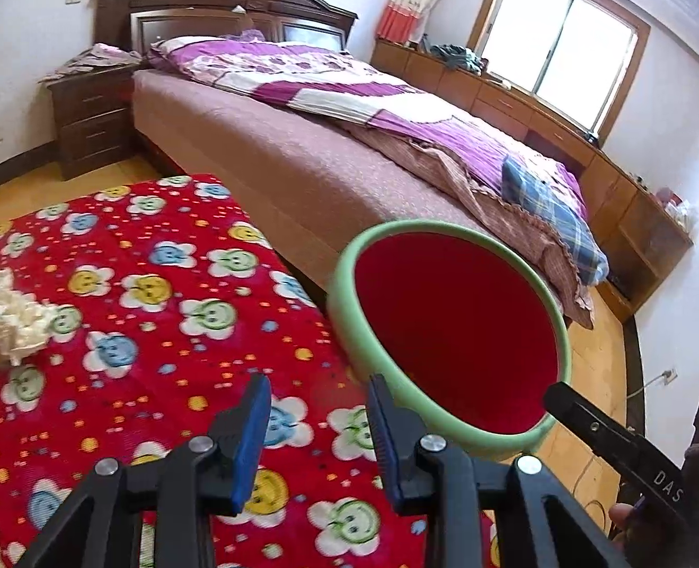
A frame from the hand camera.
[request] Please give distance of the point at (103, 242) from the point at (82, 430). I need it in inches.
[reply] 6.6 inches
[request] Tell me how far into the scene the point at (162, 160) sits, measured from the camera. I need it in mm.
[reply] 1170 millimetres
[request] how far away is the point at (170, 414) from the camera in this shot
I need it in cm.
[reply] 15.2 centimetres
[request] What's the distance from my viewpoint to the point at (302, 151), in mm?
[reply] 739 millimetres
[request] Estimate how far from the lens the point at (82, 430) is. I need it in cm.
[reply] 12.3 centimetres
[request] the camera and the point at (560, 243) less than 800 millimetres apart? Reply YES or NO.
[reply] YES
